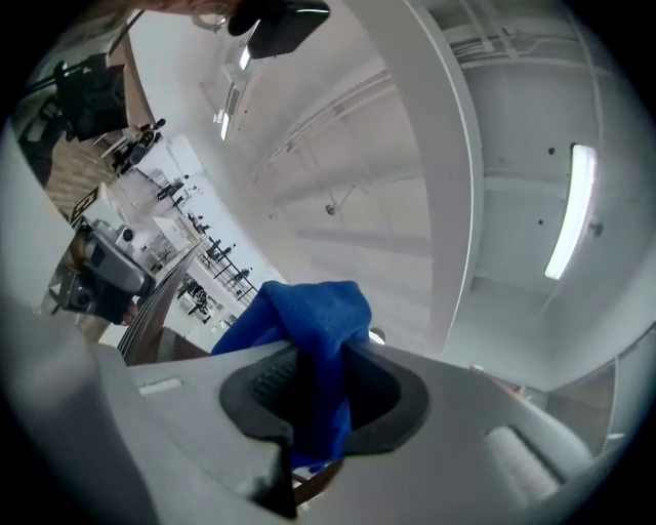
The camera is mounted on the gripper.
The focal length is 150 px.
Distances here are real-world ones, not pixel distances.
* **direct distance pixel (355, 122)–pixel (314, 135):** 0.8 meters
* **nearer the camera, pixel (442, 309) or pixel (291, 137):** pixel (442, 309)
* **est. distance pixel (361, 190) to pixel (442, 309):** 2.2 meters
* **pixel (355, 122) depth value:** 1.7 meters
